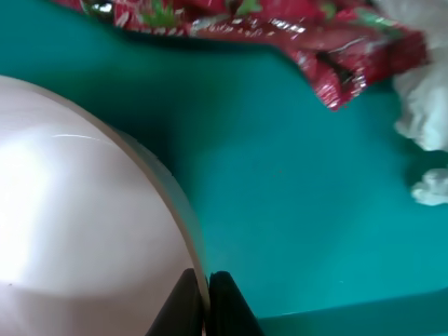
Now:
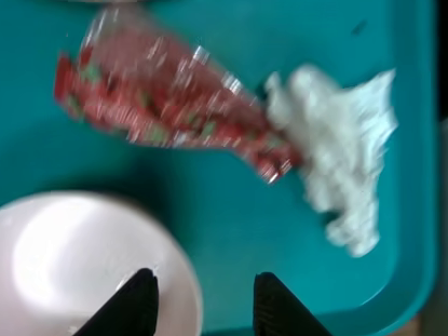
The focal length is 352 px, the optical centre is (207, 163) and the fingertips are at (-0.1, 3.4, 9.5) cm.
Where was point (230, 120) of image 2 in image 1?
out of view
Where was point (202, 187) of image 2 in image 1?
[230, 112]
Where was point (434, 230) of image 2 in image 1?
out of view
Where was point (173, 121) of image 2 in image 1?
out of view
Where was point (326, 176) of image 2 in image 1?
out of view
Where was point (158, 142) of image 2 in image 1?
[163, 26]
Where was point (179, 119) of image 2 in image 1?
out of view
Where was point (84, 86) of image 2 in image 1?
out of view
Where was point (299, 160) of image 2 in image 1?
[406, 59]
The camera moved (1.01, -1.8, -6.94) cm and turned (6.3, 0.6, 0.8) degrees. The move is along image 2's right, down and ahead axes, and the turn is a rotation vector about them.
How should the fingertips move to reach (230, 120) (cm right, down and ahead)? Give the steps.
In image 1: out of view, so can't triangulate
Depth by eye ≈ 17.1 cm
Right of the camera = (x - centre x) * depth / focal length = (230 - 207) * 17.1 / 352 = 1.1 cm
Down from the camera = (y - centre y) * depth / focal length = (120 - 163) * 17.1 / 352 = -2.1 cm
Offset = (right, down, depth) - fingertips = (1.1, -2.1, 17.1) - (-0.1, 3.4, 9.5) = (1.2, -5.5, 7.6) cm
Between the fingers? no
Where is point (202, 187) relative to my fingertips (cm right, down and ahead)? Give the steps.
In image 1: (230, 112)
Lens distortion: small
With the camera's turn undone = (230, 112) rotated by (-6.3, -0.6, -0.8) degrees = (226, 151)
Parallax in y = 151 - 187 = -36 px
Pixels from centre = 151 - 163 = -12 px
Depth = (focal length * move down - pixels from centre * move ahead) / parallax = (352 * (-1.8) - (-12) * (-6.94)) / (-36) = (-633.6 - 83.28) / (-36) = -716.88 / (-36) = 19.9 cm
Right of the camera = (x - centre x) * depth / focal length = (202 - 207) * 19.9 / 352 = -0.3 cm
Down from the camera = (y - centre y) * depth / focal length = (187 - 163) * 19.9 / 352 = 1.4 cm
Offset = (right, down, depth) - fingertips = (-0.3, 1.4, 19.9) - (-0.1, 3.4, 9.5) = (-0.2, -2.0, 10.4) cm
Between the fingers? no
